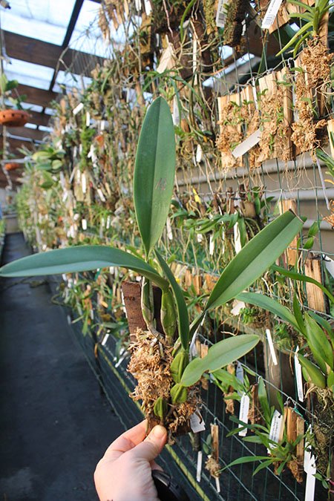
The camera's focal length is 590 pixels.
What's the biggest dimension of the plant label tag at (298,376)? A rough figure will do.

Approximately 9 cm.

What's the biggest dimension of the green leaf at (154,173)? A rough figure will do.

Approximately 21 cm.

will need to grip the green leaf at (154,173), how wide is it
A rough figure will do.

The green leaf at (154,173): about 5 cm.

